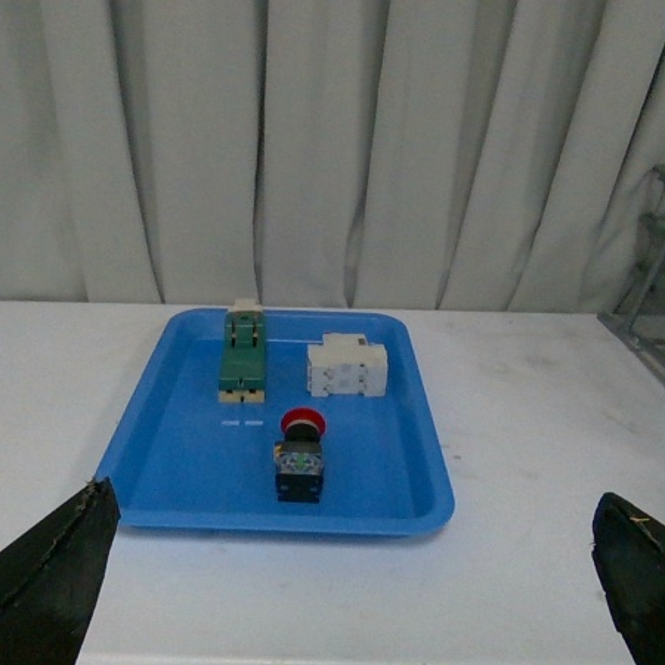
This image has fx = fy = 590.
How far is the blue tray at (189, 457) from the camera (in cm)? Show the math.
Physical size ≈ 26.5 cm
Edges: (124, 415), (434, 427)
Size in pixels = √((434 - 124)² + (427 - 415)²) = 310 px
Distance from the camera = focal length · physical size / size in pixels = 590 · 26.5 / 310 = 50.4 cm
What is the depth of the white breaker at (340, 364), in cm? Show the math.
Physical size ≈ 7.8 cm
Edges: (308, 364), (386, 364)
Size in pixels = 386 - 308 = 78 px
Distance from the camera = focal length · physical size / size in pixels = 590 · 7.8 / 78 = 59.0 cm
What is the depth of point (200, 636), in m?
0.363
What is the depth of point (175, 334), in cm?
62.5
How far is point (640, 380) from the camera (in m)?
0.635
